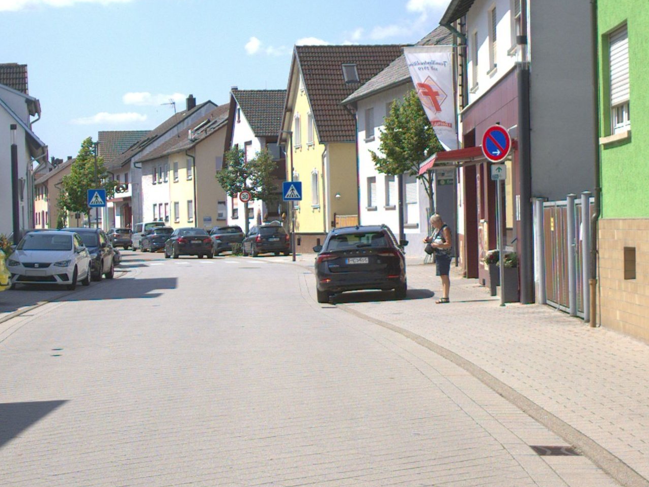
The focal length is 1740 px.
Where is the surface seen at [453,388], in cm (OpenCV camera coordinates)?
(123, 137, 1667)

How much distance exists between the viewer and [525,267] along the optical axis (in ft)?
98.7

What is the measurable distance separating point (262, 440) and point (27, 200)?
5380cm

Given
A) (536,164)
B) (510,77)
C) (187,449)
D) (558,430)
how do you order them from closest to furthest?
1. (187,449)
2. (558,430)
3. (536,164)
4. (510,77)

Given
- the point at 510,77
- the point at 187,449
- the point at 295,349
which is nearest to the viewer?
the point at 187,449

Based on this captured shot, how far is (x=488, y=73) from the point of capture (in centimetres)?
4194

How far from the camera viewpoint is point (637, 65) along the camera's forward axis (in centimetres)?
2152

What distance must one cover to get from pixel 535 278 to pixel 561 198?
141 centimetres

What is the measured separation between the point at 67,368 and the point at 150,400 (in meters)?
4.32

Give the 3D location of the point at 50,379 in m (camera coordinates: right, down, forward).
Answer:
(-2.88, 1.42, 18.24)

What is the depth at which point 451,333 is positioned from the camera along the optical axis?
24.0m

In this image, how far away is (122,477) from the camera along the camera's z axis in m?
10.8

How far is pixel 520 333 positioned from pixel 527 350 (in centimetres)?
270

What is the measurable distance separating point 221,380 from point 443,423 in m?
4.19

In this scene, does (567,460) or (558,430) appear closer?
(567,460)

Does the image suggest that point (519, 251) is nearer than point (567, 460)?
No

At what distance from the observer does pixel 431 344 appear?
2252 cm

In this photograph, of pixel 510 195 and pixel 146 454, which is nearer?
pixel 146 454

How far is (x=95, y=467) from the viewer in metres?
11.3

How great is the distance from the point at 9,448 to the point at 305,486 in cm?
297

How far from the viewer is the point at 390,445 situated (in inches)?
490

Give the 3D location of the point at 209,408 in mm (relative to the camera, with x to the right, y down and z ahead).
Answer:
(-979, 1400, 14891)

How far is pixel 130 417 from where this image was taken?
46.6 ft
